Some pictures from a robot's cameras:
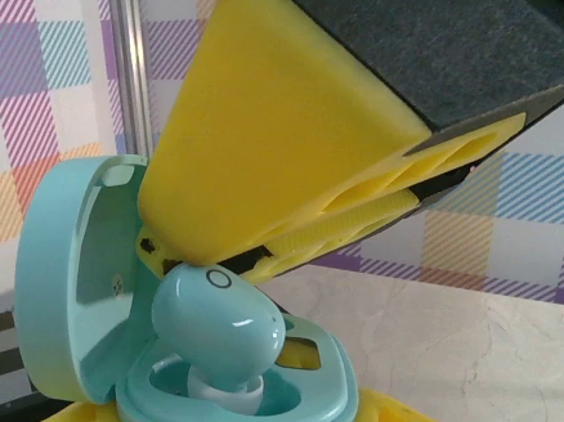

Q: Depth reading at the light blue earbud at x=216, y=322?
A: 7.1 cm
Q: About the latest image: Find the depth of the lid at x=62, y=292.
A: 6.7 cm
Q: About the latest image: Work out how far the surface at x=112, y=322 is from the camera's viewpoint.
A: 8.3 cm
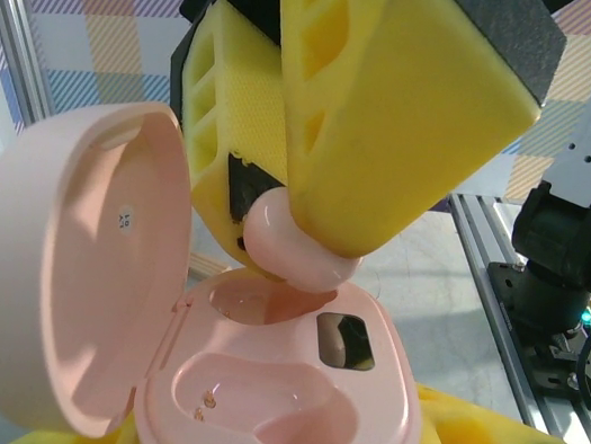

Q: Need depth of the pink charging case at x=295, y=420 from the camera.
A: 6.7 cm
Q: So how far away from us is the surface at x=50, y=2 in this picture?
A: 70.1 cm
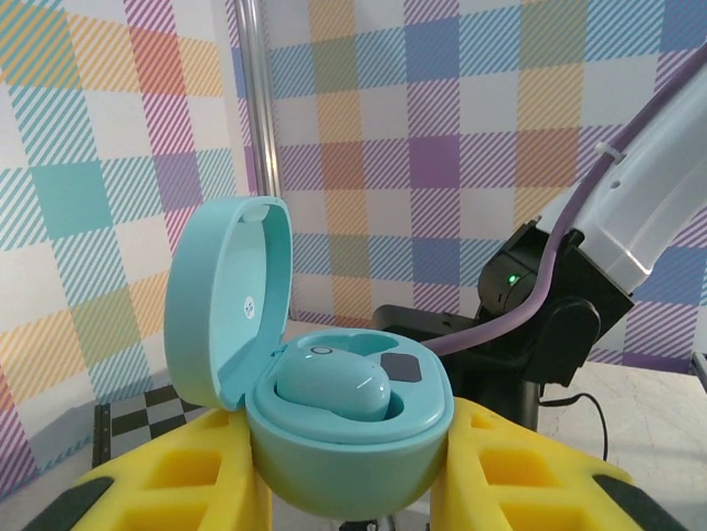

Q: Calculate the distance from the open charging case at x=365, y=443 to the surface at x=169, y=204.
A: 69.5 cm
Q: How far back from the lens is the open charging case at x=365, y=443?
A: 6.5 cm
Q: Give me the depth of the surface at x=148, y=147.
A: 64.6 cm
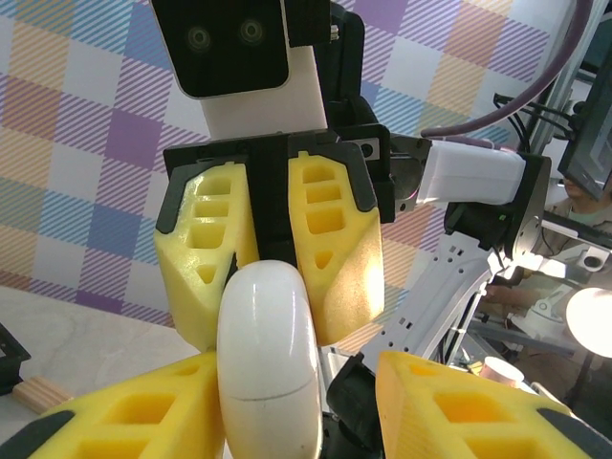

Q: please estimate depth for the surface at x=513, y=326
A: 123.1 cm
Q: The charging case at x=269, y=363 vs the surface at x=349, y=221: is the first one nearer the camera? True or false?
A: true
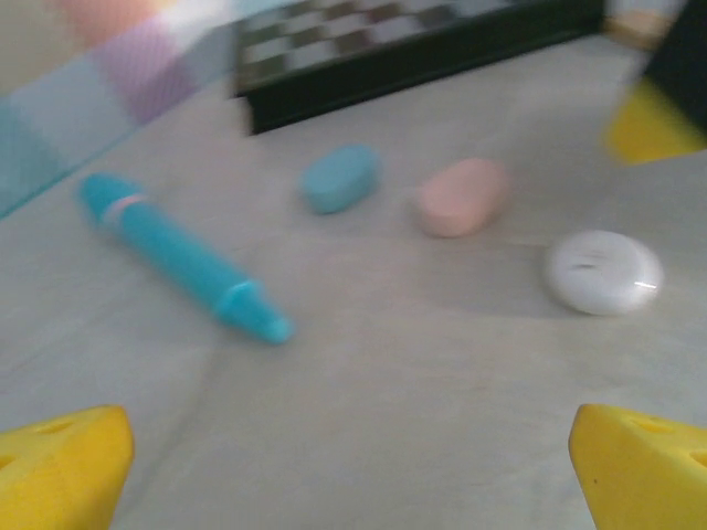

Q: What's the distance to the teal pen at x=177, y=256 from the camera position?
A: 28.1 cm
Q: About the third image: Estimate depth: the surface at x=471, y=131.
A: 70.4 cm
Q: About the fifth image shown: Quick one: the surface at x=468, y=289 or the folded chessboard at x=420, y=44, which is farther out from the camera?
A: the folded chessboard at x=420, y=44
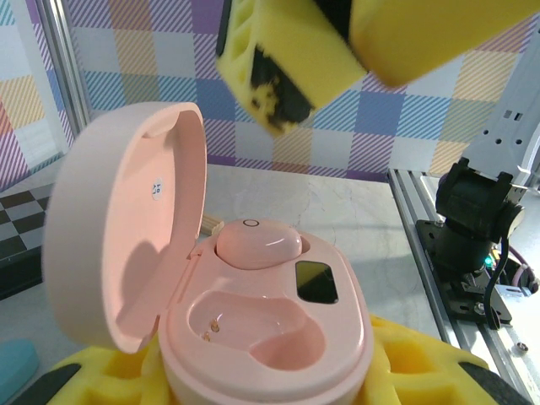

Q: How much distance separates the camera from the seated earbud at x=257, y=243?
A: 7.9 cm
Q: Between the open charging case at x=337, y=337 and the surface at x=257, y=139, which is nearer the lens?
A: the open charging case at x=337, y=337
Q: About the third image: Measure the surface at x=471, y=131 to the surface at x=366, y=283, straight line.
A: 34.7 cm
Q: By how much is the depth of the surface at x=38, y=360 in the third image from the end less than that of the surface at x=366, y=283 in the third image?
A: 37.7 cm
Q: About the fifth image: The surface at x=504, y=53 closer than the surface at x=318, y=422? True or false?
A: false
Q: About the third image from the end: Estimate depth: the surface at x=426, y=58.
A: 68.5 cm
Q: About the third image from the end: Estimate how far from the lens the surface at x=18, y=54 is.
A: 62.5 cm
